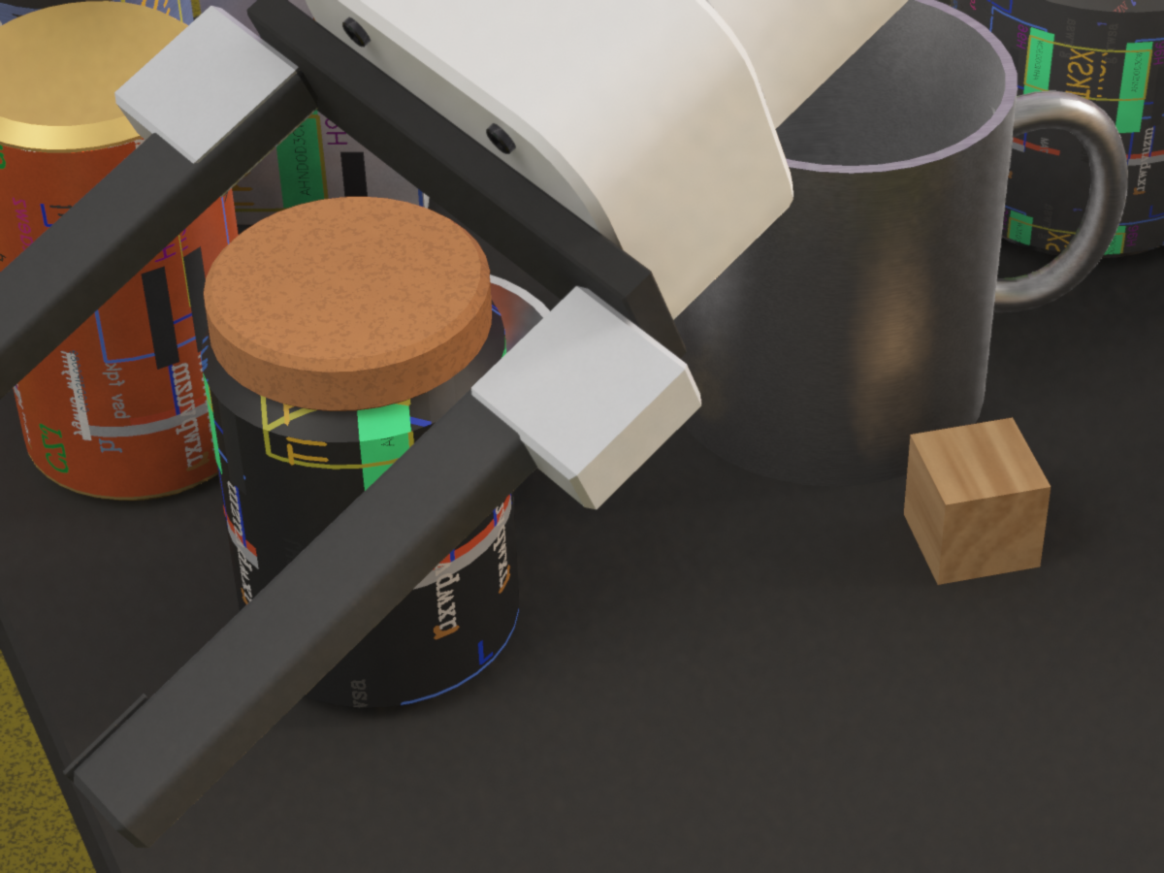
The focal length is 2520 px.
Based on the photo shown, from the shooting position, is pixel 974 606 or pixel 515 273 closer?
pixel 974 606

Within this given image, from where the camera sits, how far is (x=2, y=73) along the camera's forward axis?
62.8 centimetres

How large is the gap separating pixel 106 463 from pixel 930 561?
22.0 cm

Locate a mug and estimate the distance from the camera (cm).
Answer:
(886,257), 63.8 cm

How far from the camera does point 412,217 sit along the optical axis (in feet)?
1.951

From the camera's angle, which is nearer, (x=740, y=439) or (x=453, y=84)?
(x=453, y=84)

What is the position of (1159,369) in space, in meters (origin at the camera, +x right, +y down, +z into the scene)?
(0.165, -0.019, 0.723)

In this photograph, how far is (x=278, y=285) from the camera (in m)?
0.576

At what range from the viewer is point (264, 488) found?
0.581 m

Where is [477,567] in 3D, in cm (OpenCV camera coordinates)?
(-2.5, 3.2, 60.7)

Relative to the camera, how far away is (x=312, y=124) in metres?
0.759

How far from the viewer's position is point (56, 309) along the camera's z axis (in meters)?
0.394

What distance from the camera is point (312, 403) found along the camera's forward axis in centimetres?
56.1

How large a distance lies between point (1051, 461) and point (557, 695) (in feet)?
0.525

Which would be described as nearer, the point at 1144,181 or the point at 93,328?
the point at 93,328

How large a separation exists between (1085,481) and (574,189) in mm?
361

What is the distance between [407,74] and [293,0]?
364 millimetres

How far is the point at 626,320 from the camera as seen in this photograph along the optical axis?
1.185ft
